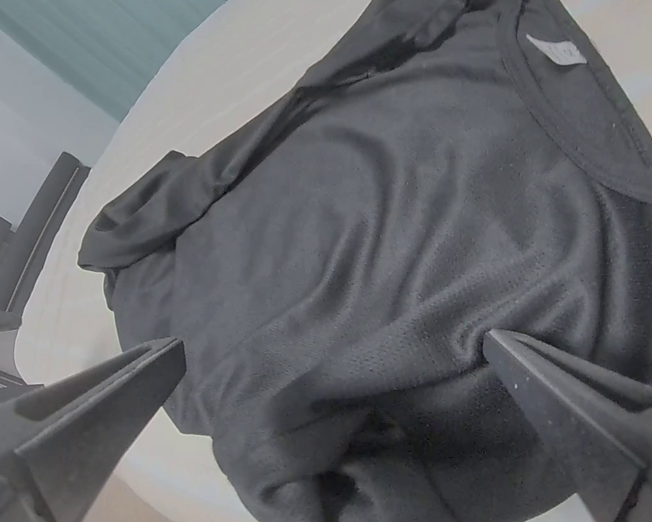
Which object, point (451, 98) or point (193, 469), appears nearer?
point (451, 98)

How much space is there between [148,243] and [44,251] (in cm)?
220.5

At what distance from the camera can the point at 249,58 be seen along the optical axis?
0.427 meters

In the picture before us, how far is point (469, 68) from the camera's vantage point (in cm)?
16.2

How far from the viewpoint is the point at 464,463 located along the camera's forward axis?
0.103 m

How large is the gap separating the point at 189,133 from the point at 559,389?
19.54 inches

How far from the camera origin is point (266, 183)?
9.62 inches

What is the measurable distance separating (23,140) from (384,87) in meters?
2.745

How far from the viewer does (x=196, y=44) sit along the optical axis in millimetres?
852

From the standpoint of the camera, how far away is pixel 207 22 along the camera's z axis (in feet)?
3.424

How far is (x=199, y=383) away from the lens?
0.635 ft

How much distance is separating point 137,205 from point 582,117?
0.387m

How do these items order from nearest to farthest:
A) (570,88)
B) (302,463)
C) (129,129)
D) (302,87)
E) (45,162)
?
(302,463) < (570,88) < (302,87) < (129,129) < (45,162)

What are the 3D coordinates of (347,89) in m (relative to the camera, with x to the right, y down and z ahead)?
(0.016, -0.123, 0.218)

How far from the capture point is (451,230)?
137 mm

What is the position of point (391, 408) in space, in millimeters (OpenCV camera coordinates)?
(23, 54, 119)

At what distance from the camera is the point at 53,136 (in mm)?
1783

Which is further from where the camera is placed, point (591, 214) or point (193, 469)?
point (193, 469)

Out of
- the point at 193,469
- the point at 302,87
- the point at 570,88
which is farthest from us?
the point at 302,87

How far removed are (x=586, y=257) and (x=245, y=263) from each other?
0.623ft

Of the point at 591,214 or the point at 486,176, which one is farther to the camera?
the point at 486,176

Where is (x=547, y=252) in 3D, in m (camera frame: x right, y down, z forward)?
(0.083, 0.000, 0.111)

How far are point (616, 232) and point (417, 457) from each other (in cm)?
10.7
